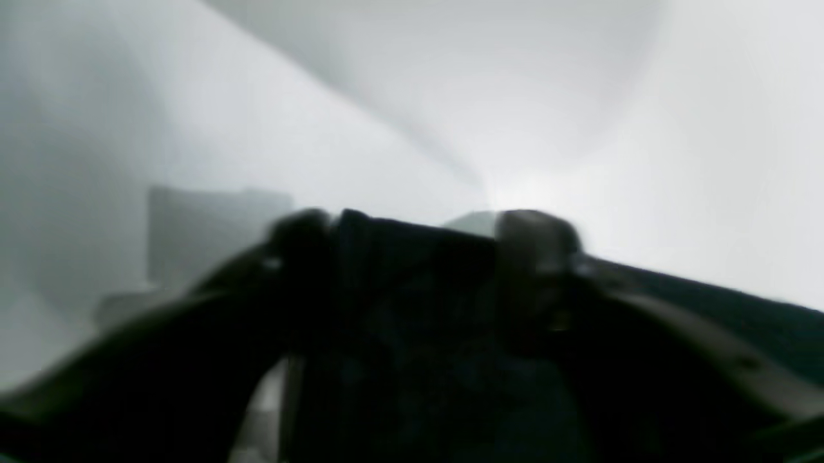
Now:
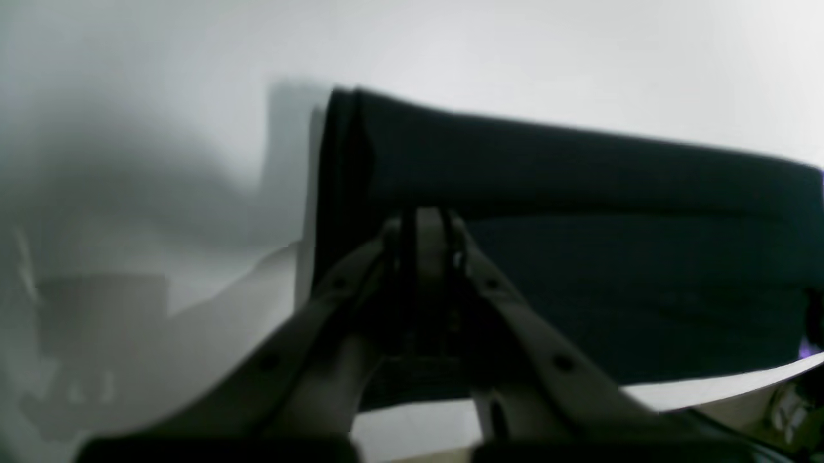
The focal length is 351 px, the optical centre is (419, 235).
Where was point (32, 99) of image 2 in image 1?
out of view
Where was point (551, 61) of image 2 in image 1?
out of view
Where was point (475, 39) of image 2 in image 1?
out of view
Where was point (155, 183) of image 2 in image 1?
out of view
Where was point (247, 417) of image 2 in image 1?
on the gripper
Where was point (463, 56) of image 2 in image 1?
out of view
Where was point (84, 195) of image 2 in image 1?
out of view
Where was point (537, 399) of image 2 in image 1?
on the gripper
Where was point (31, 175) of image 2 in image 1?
out of view
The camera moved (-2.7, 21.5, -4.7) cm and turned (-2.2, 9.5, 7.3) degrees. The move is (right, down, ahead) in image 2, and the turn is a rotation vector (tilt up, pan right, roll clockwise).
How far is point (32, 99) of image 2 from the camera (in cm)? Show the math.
In image 1: out of view, so can't triangulate
Depth by eye ~ 14.2 cm
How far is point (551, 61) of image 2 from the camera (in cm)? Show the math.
In image 1: out of view, so can't triangulate
Depth by eye ~ 20.4 cm
